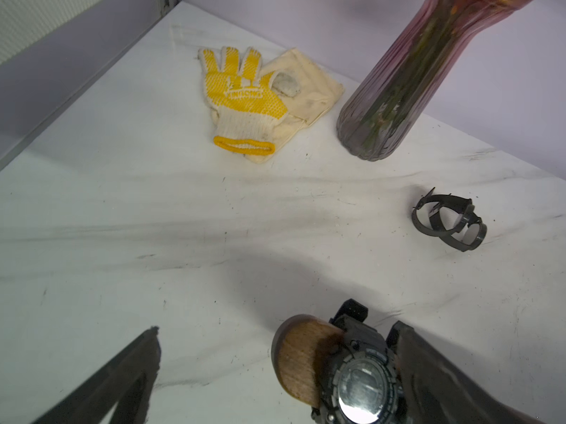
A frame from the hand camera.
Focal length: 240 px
Which one is farther, camera-wise: the spot at (526, 364) or the outer chunky watch at pixel (362, 382)? The spot at (526, 364)
What's the straight distance from the spot at (166, 223) over to the outer chunky watch at pixel (362, 382)? ~223 millimeters
How far back from the lens is the spot at (158, 120)? ~309 millimeters
Find the depth of the spot at (83, 240). ~229 millimeters
Determine whether the spot at (166, 223) is positioned at a distance of less than 200 millimeters from the camera. (Y/N) N
